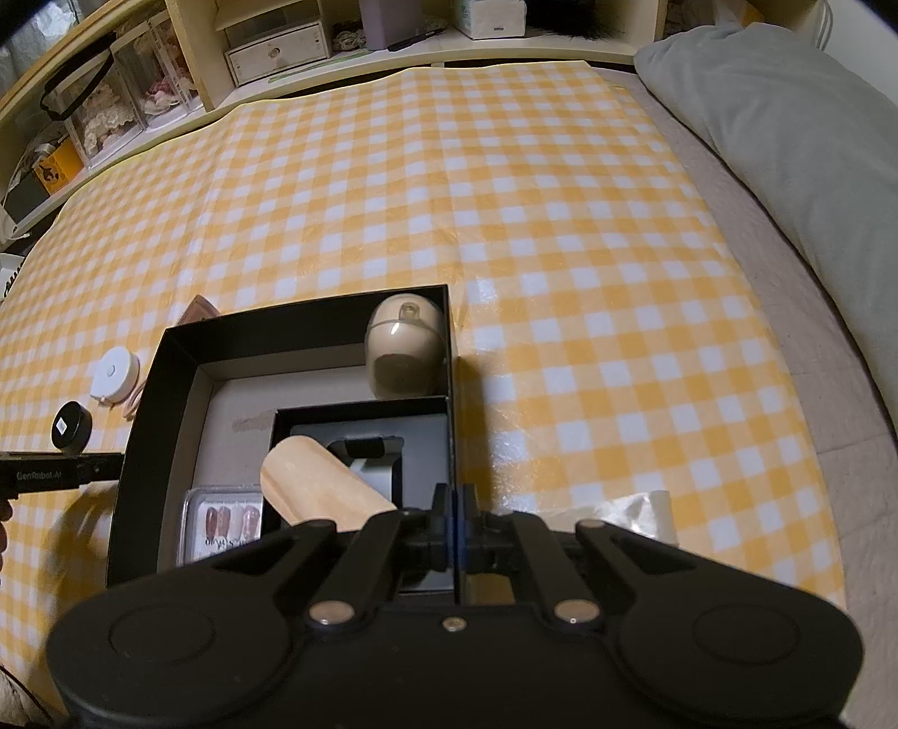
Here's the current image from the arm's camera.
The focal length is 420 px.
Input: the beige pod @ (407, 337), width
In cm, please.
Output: Approx. 4.8 cm.
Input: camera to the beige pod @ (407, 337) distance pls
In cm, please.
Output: Approx. 24.5 cm.
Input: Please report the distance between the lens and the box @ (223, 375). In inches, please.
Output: Approx. 11.8 in.
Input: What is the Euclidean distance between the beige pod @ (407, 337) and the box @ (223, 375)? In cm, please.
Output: Approx. 16.7 cm.
